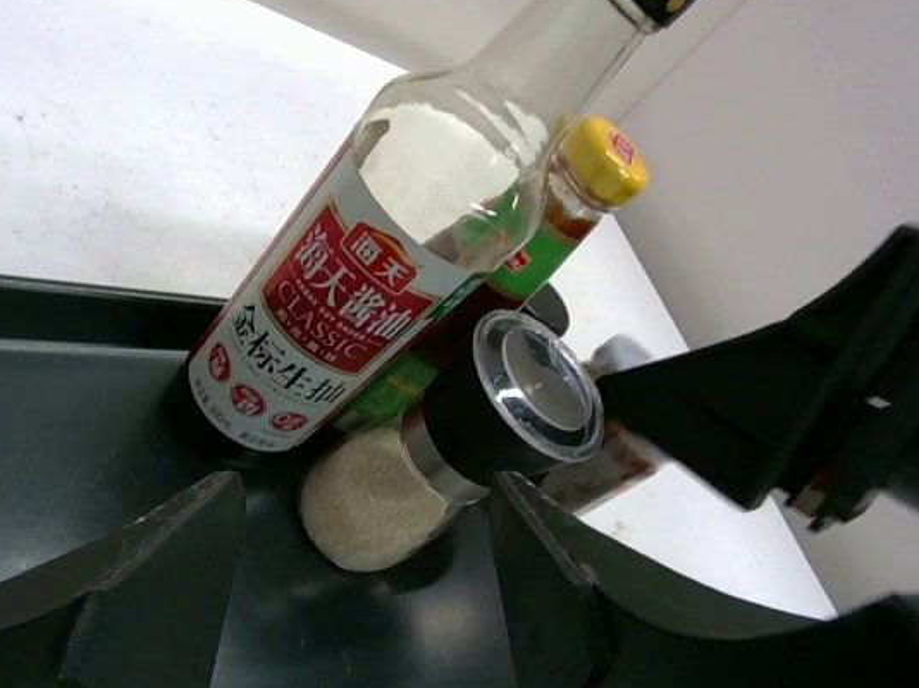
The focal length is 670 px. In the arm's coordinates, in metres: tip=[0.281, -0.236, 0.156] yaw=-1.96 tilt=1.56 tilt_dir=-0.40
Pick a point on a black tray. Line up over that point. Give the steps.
Black tray: at (9, 429)
Going straight down, the gripper lands at: (139, 660)
Offset right in the picture ≈ -0.069 m
Offset up in the picture ≈ 0.072 m
Picture right, in the arm's axes = (cos(yaw), sin(yaw)) = (cos(-1.96), sin(-1.96)) = (-0.379, -0.925)
Picture up, in the arm's axes = (-sin(yaw), cos(yaw)) = (0.925, -0.379)
Move = offset right · picture right + offset up · picture up = -0.069 · (-0.379, -0.925) + 0.072 · (0.925, -0.379) = (0.093, 0.037) m
Target = tip + move = (0.281, -0.236) + (0.093, 0.037) = (0.374, -0.199) m
Distance to move = √(0.093² + 0.037²) = 0.100 m
Already lined up (within 0.02 m)? 0.100 ≥ 0.02, so no
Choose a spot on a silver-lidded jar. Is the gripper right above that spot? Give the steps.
Silver-lidded jar: at (513, 406)
Going straight down, the gripper lands at: (139, 660)
Offset right in the picture ≈ 0.066 m
Offset up in the picture ≈ 0.061 m
Picture right, in the arm's axes = (cos(yaw), sin(yaw)) = (cos(-1.96), sin(-1.96)) = (-0.379, -0.925)
Picture up, in the arm's axes = (-sin(yaw), cos(yaw)) = (0.925, -0.379)
Move = offset right · picture right + offset up · picture up = 0.066 · (-0.379, -0.925) + 0.061 · (0.925, -0.379) = (0.031, -0.084) m
Target = tip + move = (0.281, -0.236) + (0.031, -0.084) = (0.312, -0.320) m
Distance to move = √(0.031² + (-0.084)²) = 0.090 m
Lined up (within 0.02 m)? 0.090 ≥ 0.02, so no
